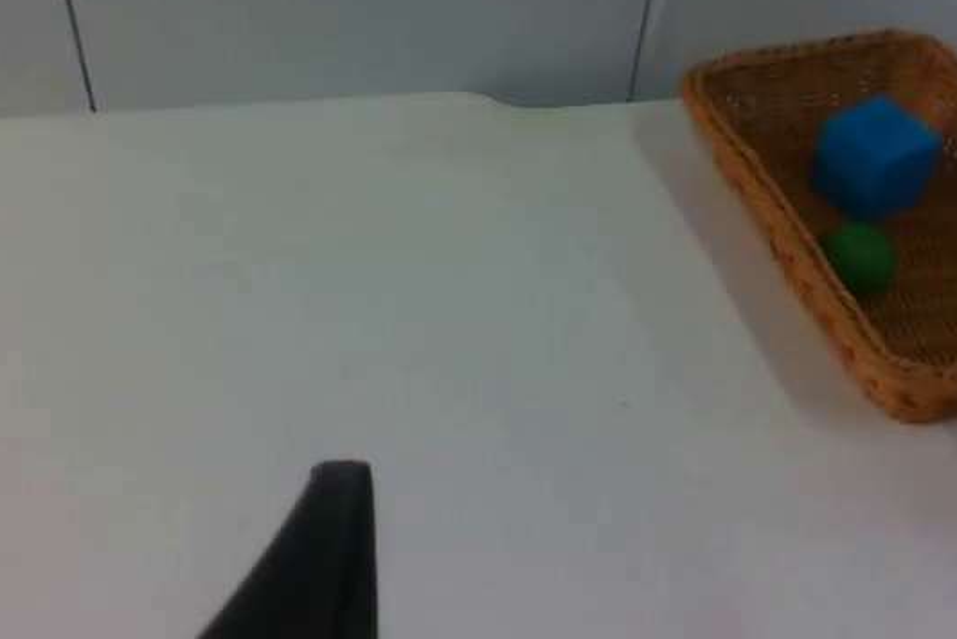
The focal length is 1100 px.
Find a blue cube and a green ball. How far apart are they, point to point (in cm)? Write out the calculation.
Blue cube: at (873, 155), depth ≈ 65.9 cm
Green ball: at (857, 258), depth ≈ 62.2 cm
Difference across the image ≈ 6.5 cm
Depth difference = 65.9 - 62.2 = 3.7 cm
Distance = √(difference across the image² + depth difference²) = √(6.5² + 3.7²) = 7.5 cm
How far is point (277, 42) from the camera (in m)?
0.771
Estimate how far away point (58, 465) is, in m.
0.554
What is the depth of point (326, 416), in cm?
58.3
